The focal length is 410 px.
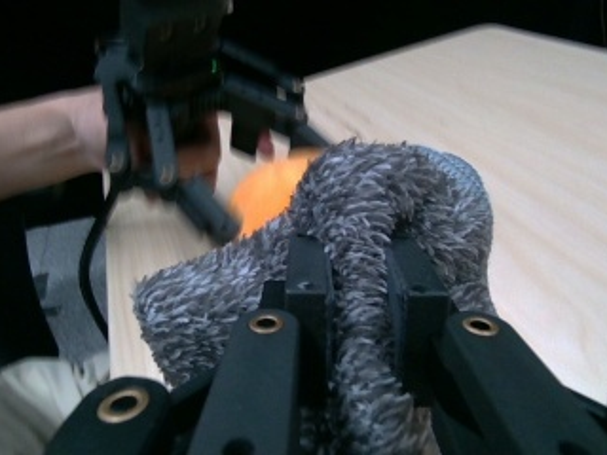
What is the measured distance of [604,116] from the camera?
38.4 centimetres

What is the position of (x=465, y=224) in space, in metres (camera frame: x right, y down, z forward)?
(0.037, -0.001, 0.094)

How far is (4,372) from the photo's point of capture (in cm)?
37.4

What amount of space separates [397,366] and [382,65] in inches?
22.59

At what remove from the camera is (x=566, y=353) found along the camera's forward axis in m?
0.210

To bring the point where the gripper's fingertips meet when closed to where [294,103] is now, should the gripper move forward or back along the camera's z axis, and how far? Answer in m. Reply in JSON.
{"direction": "forward", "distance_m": 0.115}

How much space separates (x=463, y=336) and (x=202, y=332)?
5.2cm

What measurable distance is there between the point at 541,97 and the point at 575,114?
49 mm

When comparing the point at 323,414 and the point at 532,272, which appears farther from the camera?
the point at 532,272

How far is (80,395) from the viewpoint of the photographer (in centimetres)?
34.8

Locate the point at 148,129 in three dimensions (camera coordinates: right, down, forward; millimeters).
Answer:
(-74, -47, 198)

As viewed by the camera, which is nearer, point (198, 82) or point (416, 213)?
point (416, 213)

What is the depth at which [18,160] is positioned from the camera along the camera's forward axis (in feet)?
0.995

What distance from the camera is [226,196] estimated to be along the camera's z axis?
37.9 centimetres

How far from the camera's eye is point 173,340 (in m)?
0.087

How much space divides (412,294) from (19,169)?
0.336 meters

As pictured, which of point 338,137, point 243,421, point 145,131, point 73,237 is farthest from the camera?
point 73,237

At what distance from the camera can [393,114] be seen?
456 mm

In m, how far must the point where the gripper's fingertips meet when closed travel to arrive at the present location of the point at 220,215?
0.077

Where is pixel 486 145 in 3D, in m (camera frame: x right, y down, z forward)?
(0.169, -0.076, 0.378)

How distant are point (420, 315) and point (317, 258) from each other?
0.023m

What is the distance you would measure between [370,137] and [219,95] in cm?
22.8

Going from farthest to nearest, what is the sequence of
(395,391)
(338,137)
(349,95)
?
(349,95), (338,137), (395,391)

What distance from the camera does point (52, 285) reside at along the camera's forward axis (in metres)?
1.383

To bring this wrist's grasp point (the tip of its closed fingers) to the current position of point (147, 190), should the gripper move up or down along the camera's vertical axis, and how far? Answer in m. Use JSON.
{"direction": "up", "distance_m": 0.023}

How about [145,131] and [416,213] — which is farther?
[145,131]

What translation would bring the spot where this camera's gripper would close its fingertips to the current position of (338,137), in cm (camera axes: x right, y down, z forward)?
(2.7, -10.1, 32.2)
